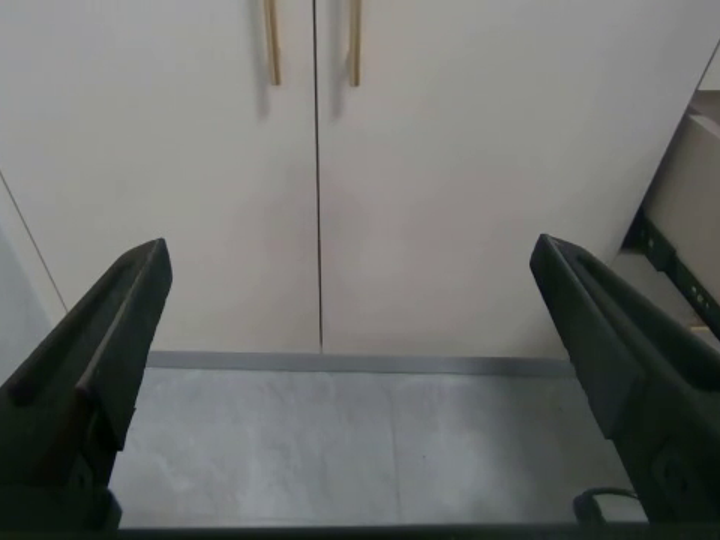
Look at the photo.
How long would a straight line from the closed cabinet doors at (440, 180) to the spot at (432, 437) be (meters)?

0.443 meters

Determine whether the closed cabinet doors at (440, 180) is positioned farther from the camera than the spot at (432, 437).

no

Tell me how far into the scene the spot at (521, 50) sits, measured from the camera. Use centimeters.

51.4 centimeters

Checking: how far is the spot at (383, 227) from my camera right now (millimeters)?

654 millimeters

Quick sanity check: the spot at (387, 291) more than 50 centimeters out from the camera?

yes

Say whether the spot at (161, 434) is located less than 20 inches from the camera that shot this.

no

